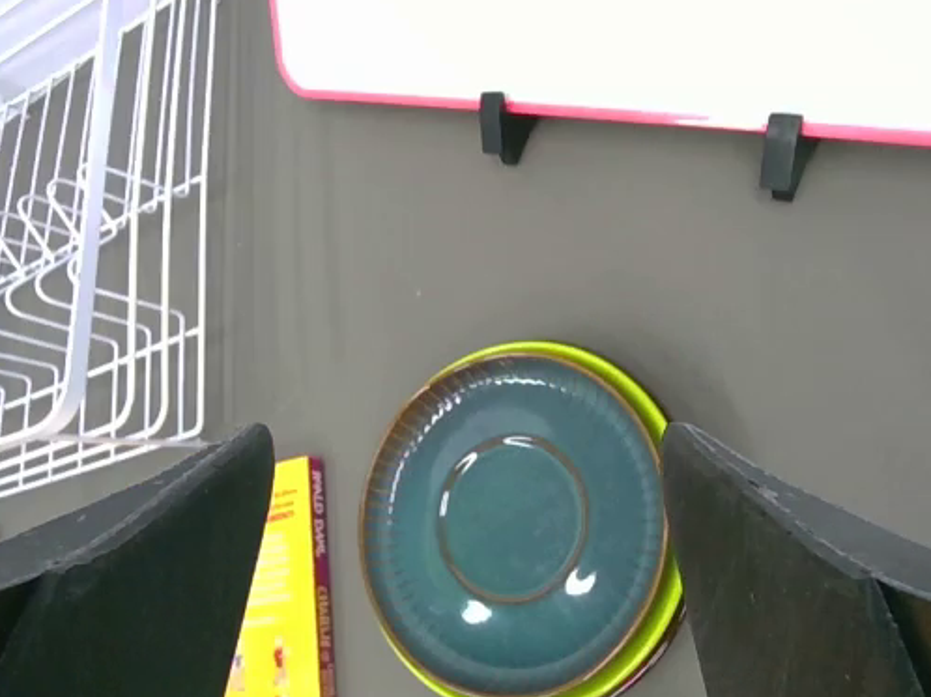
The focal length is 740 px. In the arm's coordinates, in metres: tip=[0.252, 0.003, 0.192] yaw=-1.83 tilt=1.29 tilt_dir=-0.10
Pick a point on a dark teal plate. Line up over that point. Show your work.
Dark teal plate: pixel (515, 533)
Spot straight below the gripper: (656, 524)
Error right in the picture ≈ -0.061 m
Error up in the picture ≈ -0.001 m
Picture right, in the arm's axes = (cos(yaw), sin(yaw)) = (cos(-1.83), sin(-1.83)) = (-0.256, -0.967)
Picture up, in the arm's axes = (-sin(yaw), cos(yaw)) = (0.967, -0.256)
Move = error right × picture right + error up × picture up = -0.061 × (-0.256, -0.967) + (-0.001) × (0.967, -0.256) = (0.015, 0.059) m
Target = tip + move = (0.252, 0.003) + (0.015, 0.059) = (0.267, 0.062) m
Length of the move = √(0.015² + 0.059²) = 0.061 m
Lined up to begin with (within 0.02 m)? 0.061 ≥ 0.02, so no
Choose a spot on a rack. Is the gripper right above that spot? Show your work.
Rack: pixel (92, 154)
Spot straight below the gripper: (656, 524)
Error right in the picture ≈ -0.260 m
Error up in the picture ≈ 0.194 m
Picture right, in the arm's axes = (cos(yaw), sin(yaw)) = (cos(-1.83), sin(-1.83)) = (-0.256, -0.967)
Picture up, in the arm's axes = (-sin(yaw), cos(yaw)) = (0.967, -0.256)
Move = error right × picture right + error up × picture up = -0.260 × (-0.256, -0.967) + 0.194 × (0.967, -0.256) = (0.254, 0.202) m
Target = tip + move = (0.252, 0.003) + (0.254, 0.202) = (0.506, 0.205) m
Length of the move = √(0.254² + 0.202²) = 0.325 m
Lined up (within 0.02 m)? 0.325 ≥ 0.02, so no
